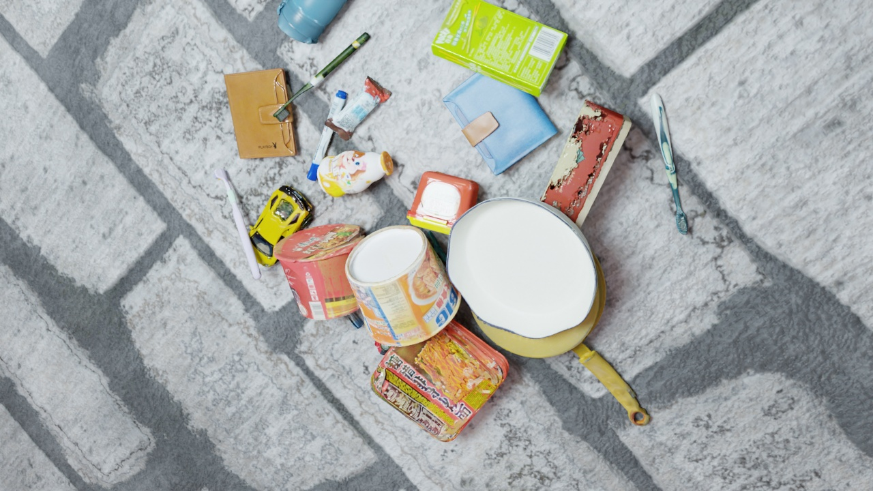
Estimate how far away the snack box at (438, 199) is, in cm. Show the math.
Edges: (418, 185), (476, 202)
Actual size across the view: about 8.6 cm
Size in the image = sqrt((476 - 418)^2 + (202 - 185)^2) = 60 px
Focal length: about 630 px
Depth = focal length * actual size / size in the image = 630 * 8.6 / 60 = 90.3 cm
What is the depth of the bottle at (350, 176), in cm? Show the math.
Edges: (317, 179), (393, 163)
Actual size across the view: about 11.4 cm
Size in the image = sqrt((393 - 317)^2 + (179 - 163)^2) = 78 px
Depth = focal length * actual size / size in the image = 630 * 11.4 / 78 = 92.1 cm
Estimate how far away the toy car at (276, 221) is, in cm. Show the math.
Edges: (303, 194), (254, 252)
Actual size across the view: about 12.2 cm
Size in the image = sqrt((303 - 254)^2 + (252 - 194)^2) = 76 px
Depth = focal length * actual size / size in the image = 630 * 12.2 / 76 = 101.1 cm
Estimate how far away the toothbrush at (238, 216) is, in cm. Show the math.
Edges: (219, 168), (260, 277)
Actual size across the view: about 18.7 cm
Size in the image = sqrt((260 - 219)^2 + (277 - 168)^2) = 116 px
Depth = focal length * actual size / size in the image = 630 * 18.7 / 116 = 101.6 cm
